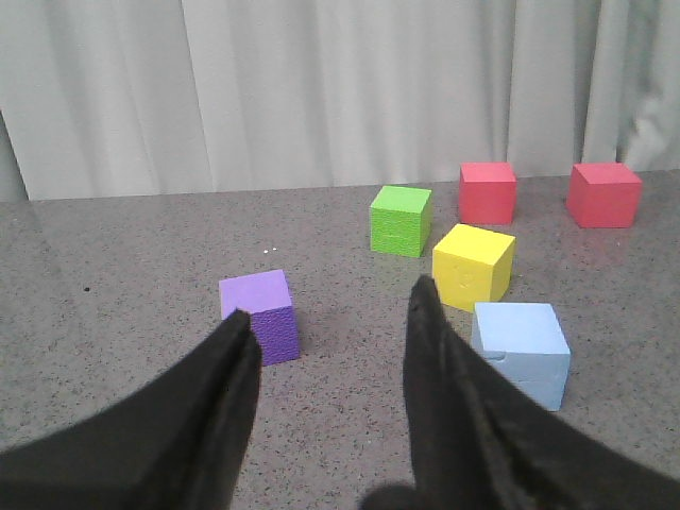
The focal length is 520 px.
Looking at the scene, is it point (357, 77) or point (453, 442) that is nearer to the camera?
point (453, 442)

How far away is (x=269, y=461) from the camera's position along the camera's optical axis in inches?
15.03

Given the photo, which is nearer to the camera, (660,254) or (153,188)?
(660,254)

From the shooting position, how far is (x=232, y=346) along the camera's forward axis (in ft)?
0.325

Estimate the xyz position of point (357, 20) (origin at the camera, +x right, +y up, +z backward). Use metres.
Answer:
(0.022, 0.277, -0.687)

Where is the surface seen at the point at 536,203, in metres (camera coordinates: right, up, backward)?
(0.263, 0.038, -0.704)

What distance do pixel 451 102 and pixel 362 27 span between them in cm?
15.8

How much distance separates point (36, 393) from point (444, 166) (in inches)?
22.73

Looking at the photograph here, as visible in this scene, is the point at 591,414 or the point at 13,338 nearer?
the point at 591,414

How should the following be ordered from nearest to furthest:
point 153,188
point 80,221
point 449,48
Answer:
point 449,48, point 80,221, point 153,188

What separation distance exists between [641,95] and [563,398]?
0.513m

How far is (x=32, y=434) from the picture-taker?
1.368ft

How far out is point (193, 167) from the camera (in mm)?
782

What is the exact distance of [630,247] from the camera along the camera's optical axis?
599 mm

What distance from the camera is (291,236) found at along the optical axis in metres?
0.665

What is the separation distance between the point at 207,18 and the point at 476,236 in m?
0.452

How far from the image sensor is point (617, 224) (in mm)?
635

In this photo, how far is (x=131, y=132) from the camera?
762mm

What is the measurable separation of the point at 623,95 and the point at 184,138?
625mm

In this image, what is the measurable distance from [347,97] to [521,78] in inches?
9.14

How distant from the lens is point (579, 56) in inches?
27.40

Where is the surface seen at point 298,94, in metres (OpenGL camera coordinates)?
(-0.060, 0.192, -0.730)

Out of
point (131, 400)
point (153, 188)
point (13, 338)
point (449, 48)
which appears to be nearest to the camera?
point (131, 400)
